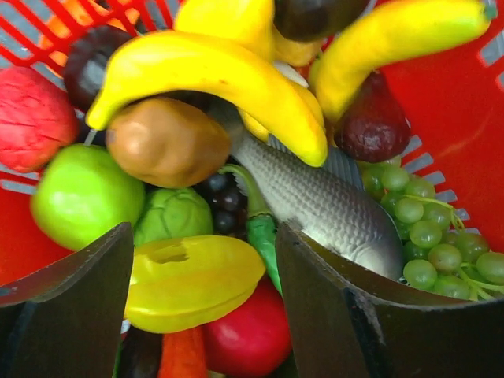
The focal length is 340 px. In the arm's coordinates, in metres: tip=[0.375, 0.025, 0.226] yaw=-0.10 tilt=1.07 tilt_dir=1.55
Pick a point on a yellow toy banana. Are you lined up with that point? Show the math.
Yellow toy banana: at (409, 29)
Spot straight below the gripper: (222, 235)
Offset right in the picture: about 0.099 m
Offset up in the picture: about 0.095 m
Picture right, in the arm's axes = (cos(yaw), sin(yaw)) = (cos(-0.10), sin(-0.10)) = (0.995, -0.100)
Picture up, in the arm's axes = (-sin(yaw), cos(yaw)) = (0.100, 0.995)
Move = offset right * picture right + offset up * picture up = 0.099 * (0.995, -0.100) + 0.095 * (0.100, 0.995) = (0.108, 0.085) m
Target = tip + move = (0.375, 0.025) + (0.108, 0.085) = (0.483, 0.110) m
Length of the move = sqrt(0.108^2 + 0.085^2) = 0.137 m
Lined up (within 0.02 m)? 0.137 >= 0.02, so no
